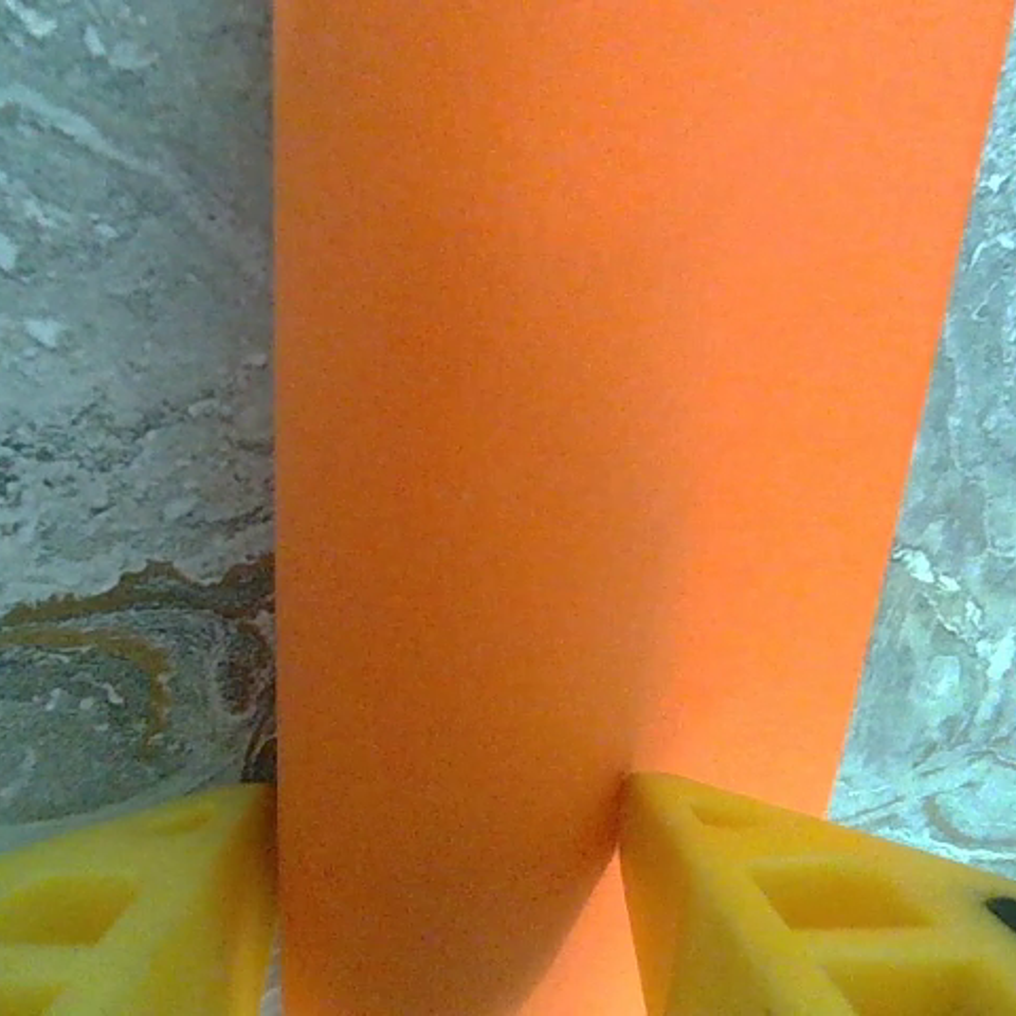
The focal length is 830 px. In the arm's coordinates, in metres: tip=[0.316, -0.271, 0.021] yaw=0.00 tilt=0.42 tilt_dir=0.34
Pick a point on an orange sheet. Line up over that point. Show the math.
Orange sheet: at (617, 255)
Where the gripper would land: (443, 821)
Gap right in the image ≈ 0.014 m
Gap up in the image ≈ 0.061 m
Image right, in the arm's axes = (cos(yaw), sin(yaw)) = (cos(0.00), sin(0.00)) = (1.000, 0.000)
Image up, in the arm's axes = (-sin(yaw), cos(yaw)) = (0.000, 1.000)
Move = gap right × image right + gap up × image up = 0.014 × (1.000, 0.000) + 0.061 × (0.000, 1.000) = (0.014, 0.061) m
Goal = tip + move = (0.316, -0.271) + (0.014, 0.061) = (0.330, -0.210) m
Distance to move = √(0.014² + 0.061²) = 0.063 m
Lined up already (within 0.02 m)? 0.063 ≥ 0.02, so no
